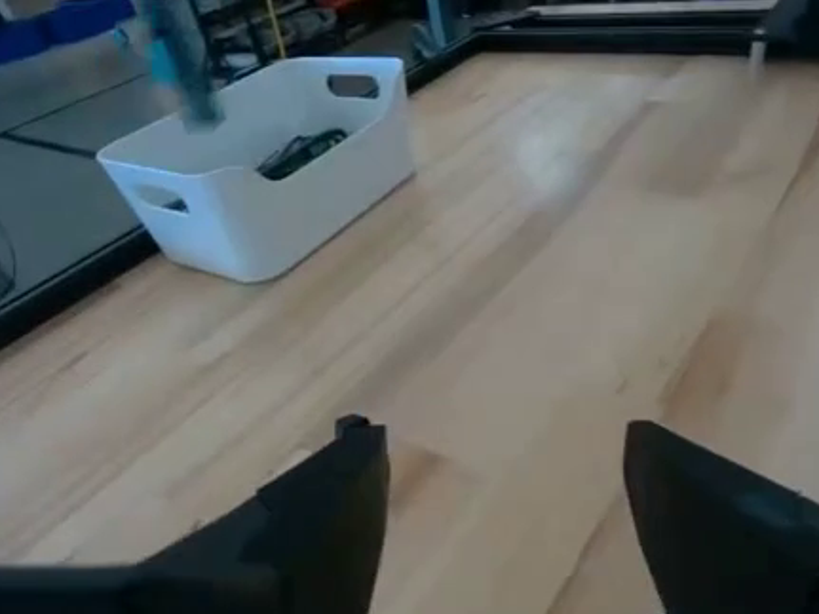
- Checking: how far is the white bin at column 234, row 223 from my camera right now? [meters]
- 0.377 meters.
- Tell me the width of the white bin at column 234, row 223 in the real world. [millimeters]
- 204 millimeters.
